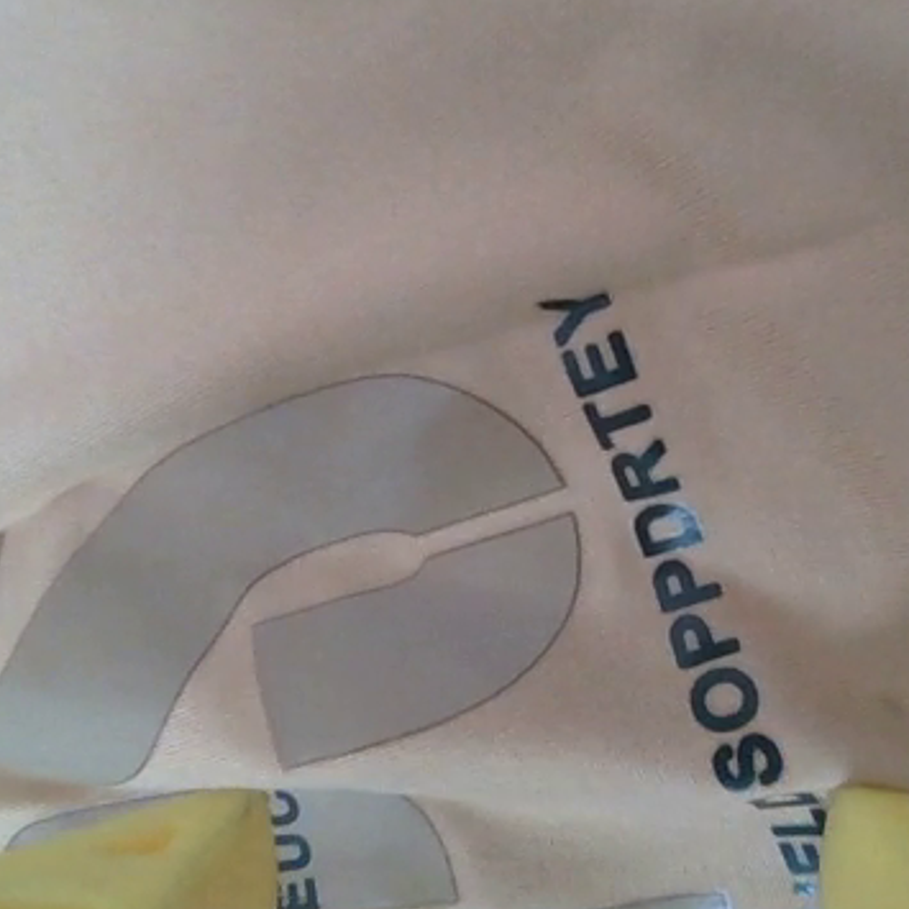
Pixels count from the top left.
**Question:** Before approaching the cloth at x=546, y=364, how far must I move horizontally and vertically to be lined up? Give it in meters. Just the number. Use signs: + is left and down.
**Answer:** [0.000, -0.038]

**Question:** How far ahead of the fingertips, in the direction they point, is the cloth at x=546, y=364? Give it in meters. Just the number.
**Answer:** 0.023

